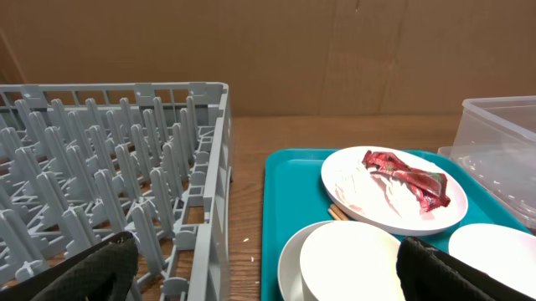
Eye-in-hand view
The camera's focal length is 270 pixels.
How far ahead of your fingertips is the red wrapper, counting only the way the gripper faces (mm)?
Around 215 millimetres.
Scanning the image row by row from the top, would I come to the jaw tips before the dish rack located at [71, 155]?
No.
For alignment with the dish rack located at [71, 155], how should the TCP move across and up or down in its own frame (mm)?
Left 218 millimetres, then down 63 millimetres.
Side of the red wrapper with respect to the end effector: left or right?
Right.
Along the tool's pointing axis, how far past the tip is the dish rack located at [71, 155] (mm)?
Around 194 millimetres.
